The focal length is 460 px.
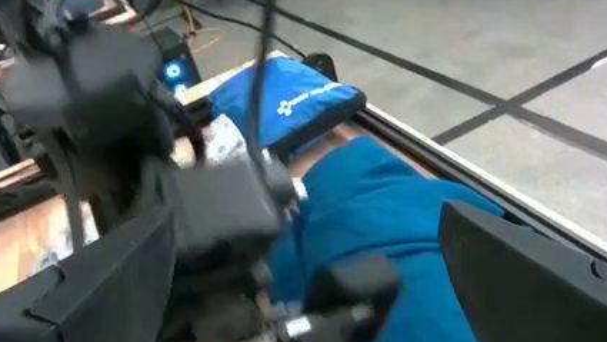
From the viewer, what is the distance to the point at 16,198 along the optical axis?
2.270 ft

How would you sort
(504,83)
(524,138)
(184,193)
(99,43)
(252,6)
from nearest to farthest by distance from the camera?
(184,193) → (99,43) → (524,138) → (504,83) → (252,6)

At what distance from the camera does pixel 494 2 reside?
310.7 centimetres

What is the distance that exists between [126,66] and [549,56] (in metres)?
2.636

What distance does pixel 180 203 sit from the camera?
0.544 feet

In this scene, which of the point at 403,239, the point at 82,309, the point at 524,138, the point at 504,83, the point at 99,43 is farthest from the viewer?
the point at 504,83

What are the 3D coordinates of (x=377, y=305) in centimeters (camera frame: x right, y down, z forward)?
(3.3, 6.1, 21.7)

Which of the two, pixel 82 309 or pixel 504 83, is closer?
pixel 82 309

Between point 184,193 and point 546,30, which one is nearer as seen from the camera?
point 184,193

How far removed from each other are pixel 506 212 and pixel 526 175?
1.471 meters

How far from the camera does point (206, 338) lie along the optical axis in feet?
0.632

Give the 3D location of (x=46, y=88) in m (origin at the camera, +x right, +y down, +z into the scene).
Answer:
(-0.105, -0.034, 0.182)

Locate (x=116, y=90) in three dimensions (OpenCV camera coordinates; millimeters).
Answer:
(-77, -33, 186)

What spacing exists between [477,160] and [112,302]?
1.970 meters

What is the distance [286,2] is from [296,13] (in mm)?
416

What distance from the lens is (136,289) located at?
82 mm

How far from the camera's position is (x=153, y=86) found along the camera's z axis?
0.664 ft

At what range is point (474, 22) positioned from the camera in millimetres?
2924

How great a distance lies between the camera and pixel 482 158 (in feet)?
6.275

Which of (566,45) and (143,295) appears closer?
(143,295)

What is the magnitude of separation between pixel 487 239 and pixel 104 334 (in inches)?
2.69

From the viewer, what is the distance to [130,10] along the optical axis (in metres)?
1.694

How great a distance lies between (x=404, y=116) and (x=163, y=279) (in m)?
2.266
